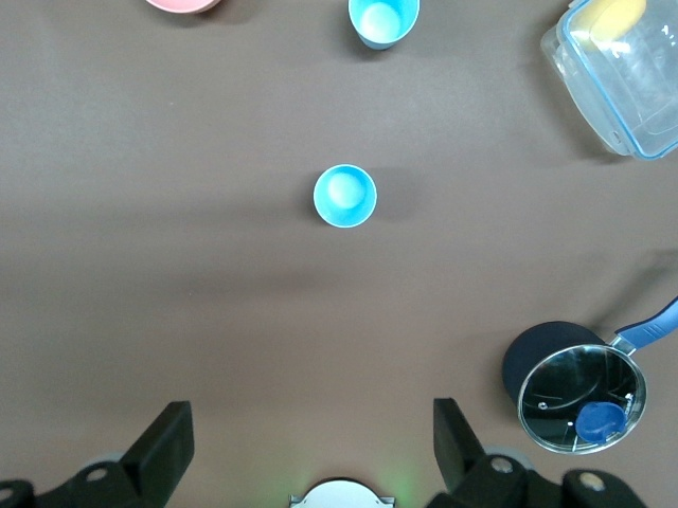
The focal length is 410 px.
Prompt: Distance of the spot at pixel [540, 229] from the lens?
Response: It's roughly 58 cm from the lens.

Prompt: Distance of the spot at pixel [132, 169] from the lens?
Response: It's roughly 59 cm from the lens.

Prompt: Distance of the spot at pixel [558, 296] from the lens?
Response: It's roughly 61 cm from the lens.

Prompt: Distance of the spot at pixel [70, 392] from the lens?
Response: It's roughly 68 cm from the lens.

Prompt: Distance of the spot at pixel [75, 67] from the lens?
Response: It's roughly 55 cm from the lens.

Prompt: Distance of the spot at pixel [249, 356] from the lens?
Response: It's roughly 65 cm from the lens.

